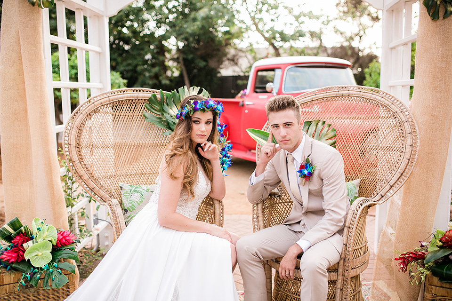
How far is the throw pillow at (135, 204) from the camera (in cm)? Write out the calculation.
Opposite edges: (126, 183), (126, 225)
Actual size ≈ 27.1 cm
Apparent size = 225 − 183 = 42 px
Focal length ≈ 370 px
Distance = focal length × actual size ÷ apparent size = 370 × 27.1 ÷ 42 = 238.7 cm
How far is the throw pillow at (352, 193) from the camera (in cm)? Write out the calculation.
Opposite edges: (350, 181), (352, 203)
Actual size ≈ 14.9 cm
Apparent size = √((352 − 350)² + (203 − 181)²) = 22 px
Distance = focal length × actual size ÷ apparent size = 370 × 14.9 ÷ 22 = 250.6 cm
